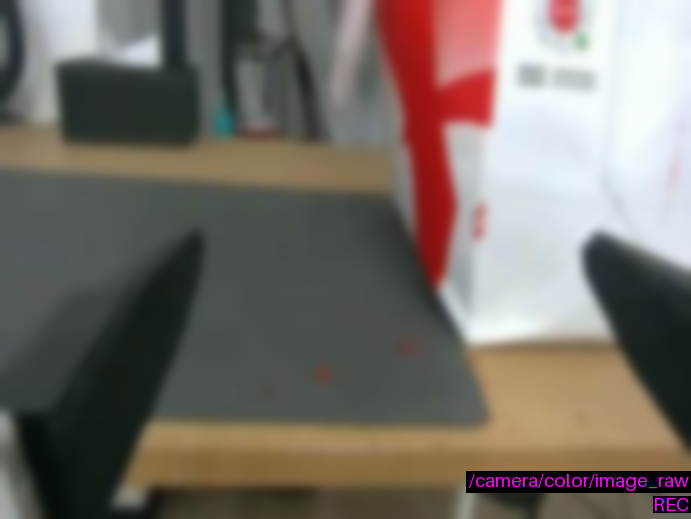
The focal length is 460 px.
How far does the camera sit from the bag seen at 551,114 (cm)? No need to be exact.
32

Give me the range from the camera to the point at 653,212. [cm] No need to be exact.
33

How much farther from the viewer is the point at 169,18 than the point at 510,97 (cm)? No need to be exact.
61

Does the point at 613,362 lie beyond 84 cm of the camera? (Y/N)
N

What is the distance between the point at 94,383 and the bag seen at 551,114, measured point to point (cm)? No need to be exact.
32

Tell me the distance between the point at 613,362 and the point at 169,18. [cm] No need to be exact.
91

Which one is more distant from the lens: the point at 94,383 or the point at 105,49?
point at 105,49

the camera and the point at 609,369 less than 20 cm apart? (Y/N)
N

